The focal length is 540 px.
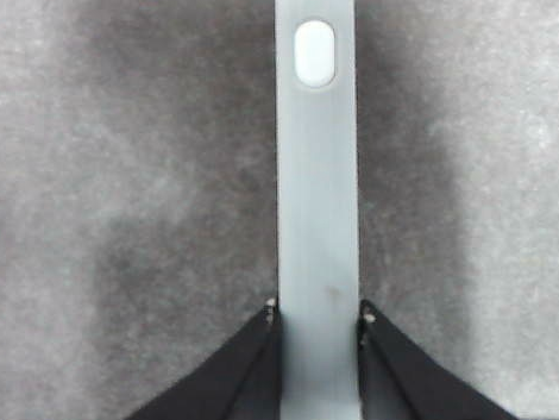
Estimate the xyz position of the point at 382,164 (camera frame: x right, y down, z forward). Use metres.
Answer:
(0.028, -0.012, 0.147)

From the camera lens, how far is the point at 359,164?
146 millimetres

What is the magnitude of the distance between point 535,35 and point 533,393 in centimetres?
10.2

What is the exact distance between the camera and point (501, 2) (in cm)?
15.7

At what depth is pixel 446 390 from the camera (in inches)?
3.39

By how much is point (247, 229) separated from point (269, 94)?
37mm

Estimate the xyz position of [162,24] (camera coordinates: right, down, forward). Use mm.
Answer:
(-31, -50, 148)

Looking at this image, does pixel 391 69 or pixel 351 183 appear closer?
pixel 351 183

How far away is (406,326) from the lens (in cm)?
14.1

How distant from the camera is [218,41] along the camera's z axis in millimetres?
149

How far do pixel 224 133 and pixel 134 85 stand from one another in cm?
2.6

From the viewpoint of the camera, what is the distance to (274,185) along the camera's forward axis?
0.144 metres

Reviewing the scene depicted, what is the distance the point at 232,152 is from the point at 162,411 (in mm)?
76

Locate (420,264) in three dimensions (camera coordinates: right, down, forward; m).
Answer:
(0.038, 0.015, 0.143)

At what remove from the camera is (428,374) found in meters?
0.092

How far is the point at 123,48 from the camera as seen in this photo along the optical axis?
14.7 centimetres

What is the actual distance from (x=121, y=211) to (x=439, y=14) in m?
0.104

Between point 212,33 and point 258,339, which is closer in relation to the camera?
point 258,339

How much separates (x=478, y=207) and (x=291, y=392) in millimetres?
72

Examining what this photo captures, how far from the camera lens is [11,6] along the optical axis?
146 millimetres
